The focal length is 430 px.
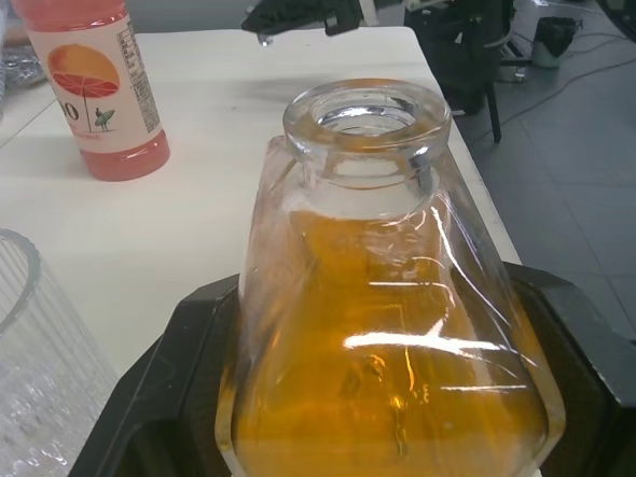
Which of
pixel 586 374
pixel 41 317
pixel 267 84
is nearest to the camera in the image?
pixel 586 374

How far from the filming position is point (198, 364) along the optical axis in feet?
0.213

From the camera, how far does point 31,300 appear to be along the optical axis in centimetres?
10.4

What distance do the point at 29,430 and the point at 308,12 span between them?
34.5cm

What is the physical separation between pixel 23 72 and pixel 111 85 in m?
0.243

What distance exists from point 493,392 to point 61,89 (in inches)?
12.29

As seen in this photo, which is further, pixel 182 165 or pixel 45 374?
pixel 182 165

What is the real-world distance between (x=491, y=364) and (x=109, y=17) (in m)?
0.299

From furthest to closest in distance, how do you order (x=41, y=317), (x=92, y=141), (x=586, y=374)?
(x=92, y=141) → (x=41, y=317) → (x=586, y=374)

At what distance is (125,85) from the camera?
285 millimetres

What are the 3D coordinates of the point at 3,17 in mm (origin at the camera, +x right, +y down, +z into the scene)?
(-289, -203, 392)

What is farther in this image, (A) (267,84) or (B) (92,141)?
(A) (267,84)

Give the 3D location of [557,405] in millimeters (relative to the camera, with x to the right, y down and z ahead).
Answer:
(35, 25, 61)

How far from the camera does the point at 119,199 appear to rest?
0.977ft

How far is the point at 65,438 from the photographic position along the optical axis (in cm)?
12.4

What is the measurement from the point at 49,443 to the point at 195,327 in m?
0.085

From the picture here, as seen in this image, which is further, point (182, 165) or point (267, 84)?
point (267, 84)

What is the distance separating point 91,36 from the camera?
0.855 feet

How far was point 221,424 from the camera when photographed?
6.3 cm

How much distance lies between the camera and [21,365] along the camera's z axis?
0.103 metres

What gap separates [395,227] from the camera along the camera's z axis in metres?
0.077

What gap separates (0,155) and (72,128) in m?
0.104

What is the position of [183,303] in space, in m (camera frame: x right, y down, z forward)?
(-0.025, 0.012, 0.080)
